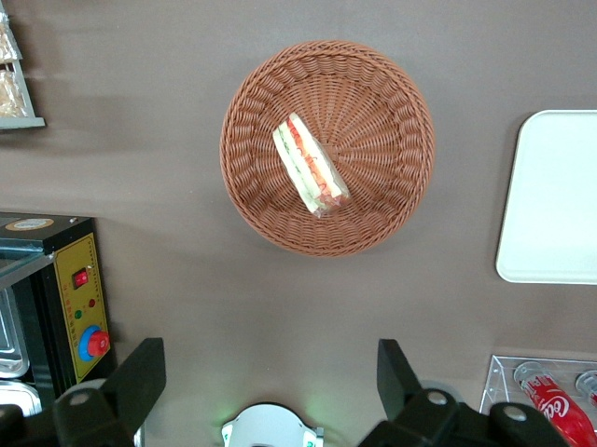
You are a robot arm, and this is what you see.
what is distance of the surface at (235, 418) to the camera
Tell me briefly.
Approximately 0.721 meters.
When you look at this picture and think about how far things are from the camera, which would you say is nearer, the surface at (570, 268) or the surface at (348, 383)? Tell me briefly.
Should be the surface at (570, 268).
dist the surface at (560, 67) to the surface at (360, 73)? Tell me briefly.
Estimated: 0.271 meters.
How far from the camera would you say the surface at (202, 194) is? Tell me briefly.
0.579 meters from the camera.
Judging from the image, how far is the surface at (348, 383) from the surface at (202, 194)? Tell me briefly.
About 0.436 meters, straight-line.
